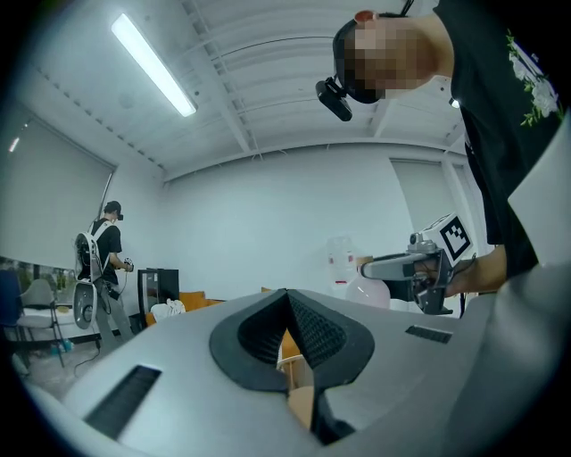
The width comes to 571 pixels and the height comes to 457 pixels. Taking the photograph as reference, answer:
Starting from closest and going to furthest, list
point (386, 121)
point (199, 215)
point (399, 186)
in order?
point (386, 121) < point (399, 186) < point (199, 215)

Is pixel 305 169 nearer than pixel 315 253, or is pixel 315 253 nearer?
pixel 315 253

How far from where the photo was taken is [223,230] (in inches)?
76.18

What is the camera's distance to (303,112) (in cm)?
155.1

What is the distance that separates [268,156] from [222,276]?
2056mm

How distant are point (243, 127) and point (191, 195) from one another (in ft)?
5.09

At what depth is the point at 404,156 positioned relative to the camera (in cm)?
181.6

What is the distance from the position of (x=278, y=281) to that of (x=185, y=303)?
145.7 centimetres

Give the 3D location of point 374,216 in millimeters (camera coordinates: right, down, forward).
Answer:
(1205, -174, 1682)

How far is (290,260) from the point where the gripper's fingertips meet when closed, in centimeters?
163.6

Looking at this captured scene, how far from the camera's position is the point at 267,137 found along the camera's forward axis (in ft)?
6.50

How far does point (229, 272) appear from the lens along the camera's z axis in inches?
69.95

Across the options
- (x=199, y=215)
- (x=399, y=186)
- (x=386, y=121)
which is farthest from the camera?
(x=199, y=215)

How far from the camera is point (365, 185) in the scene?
1.80 m

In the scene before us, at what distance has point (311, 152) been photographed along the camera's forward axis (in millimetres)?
2046

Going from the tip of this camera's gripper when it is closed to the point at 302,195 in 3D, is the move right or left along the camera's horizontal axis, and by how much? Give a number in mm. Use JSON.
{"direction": "right", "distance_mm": 198}

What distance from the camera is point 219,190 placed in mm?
2116

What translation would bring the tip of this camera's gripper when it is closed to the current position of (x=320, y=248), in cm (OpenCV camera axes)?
(41.7, 19.9, 157.7)

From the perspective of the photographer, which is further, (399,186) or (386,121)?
(399,186)

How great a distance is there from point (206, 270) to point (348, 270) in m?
1.95

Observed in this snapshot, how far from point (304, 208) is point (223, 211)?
1.27 meters

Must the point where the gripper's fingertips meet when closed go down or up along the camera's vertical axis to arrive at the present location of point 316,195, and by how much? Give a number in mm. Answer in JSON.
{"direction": "up", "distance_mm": 523}

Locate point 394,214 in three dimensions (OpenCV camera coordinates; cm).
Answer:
(154.8, -20.7, 164.3)

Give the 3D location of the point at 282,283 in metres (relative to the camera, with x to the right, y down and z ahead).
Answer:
(-0.066, 0.699, 1.653)

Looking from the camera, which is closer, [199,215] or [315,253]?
[315,253]

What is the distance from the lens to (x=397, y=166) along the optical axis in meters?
1.81

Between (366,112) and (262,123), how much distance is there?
5.195 feet
